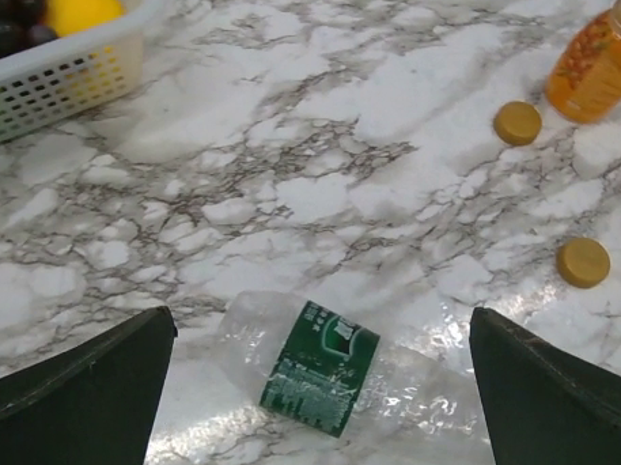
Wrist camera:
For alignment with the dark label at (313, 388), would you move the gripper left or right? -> Left
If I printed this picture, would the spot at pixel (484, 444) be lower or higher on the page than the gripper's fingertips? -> Lower
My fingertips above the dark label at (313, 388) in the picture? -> Yes
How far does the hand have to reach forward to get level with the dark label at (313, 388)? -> Roughly 62 millimeters
